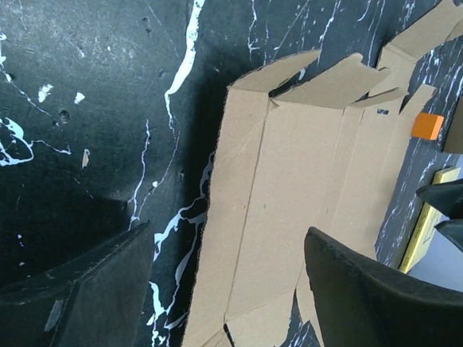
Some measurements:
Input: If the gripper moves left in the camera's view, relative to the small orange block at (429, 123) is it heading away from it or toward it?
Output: away from it
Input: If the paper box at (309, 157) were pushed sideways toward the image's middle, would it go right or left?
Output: left
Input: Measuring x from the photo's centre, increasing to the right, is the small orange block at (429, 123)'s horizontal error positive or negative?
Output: positive
